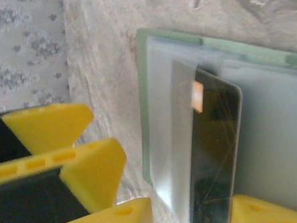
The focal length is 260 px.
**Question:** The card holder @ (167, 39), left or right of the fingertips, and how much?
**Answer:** left: 1.2 centimeters

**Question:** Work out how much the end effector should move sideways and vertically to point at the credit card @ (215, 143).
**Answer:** right: 1.0 centimeters, up: 1.5 centimeters

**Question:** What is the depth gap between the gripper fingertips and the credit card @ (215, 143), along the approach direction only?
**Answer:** roughly 2.0 centimeters

